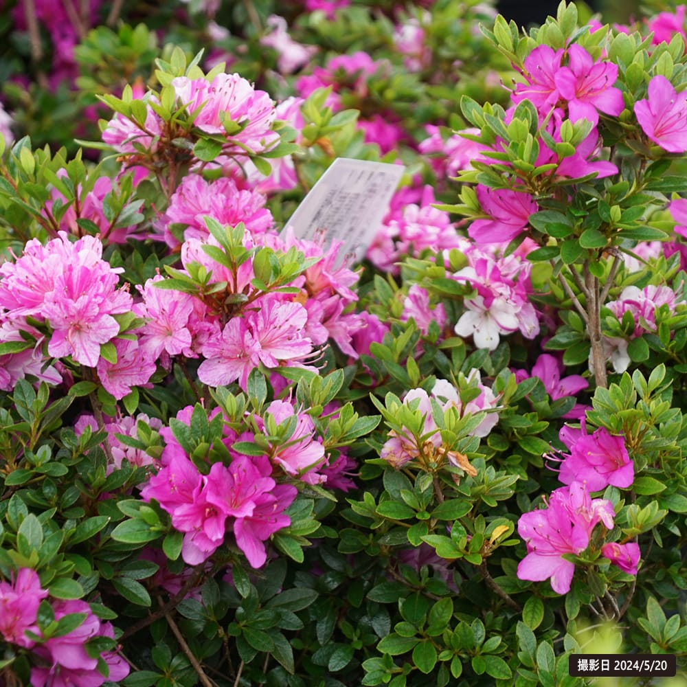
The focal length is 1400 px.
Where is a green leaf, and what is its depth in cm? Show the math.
Position in the image: (293, 599)
Edges: (265, 604), (318, 595)
Apparent size = sqrt((318 - 265)**2 + (604 - 595)**2) = 54 px
Physical size ~ 2.8 cm
Distance = focal length * physical size / apparent size = 1400 * 2.8 / 54 = 72.6 cm
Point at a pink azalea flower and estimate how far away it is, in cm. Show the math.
Position in the image: (255, 342)
Edges: (198, 374), (306, 316)
Apparent size = sqrt((306 - 198)**2 + (374 - 316)**2) = 123 px
Physical size ~ 6.4 cm
Distance = focal length * physical size / apparent size = 1400 * 6.4 / 123 = 72.8 cm
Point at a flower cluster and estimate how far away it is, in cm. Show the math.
Position in the image: (497, 299)
Edges: (492, 246), (498, 344)
Apparent size = sqrt((498 - 492)**2 + (344 - 246)**2) = 98 px
Physical size ~ 5.6 cm
Distance = focal length * physical size / apparent size = 1400 * 5.6 / 98 = 80.0 cm
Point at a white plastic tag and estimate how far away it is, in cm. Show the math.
Position in the image: (347, 205)
Edges: (310, 240), (391, 164)
Apparent size = sqrt((391 - 310)**2 + (240 - 164)**2) = 111 px
Physical size ~ 6.8 cm
Distance = focal length * physical size / apparent size = 1400 * 6.8 / 111 = 85.8 cm
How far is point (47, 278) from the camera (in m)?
0.70
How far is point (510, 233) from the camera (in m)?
0.75
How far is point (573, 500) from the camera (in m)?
0.70
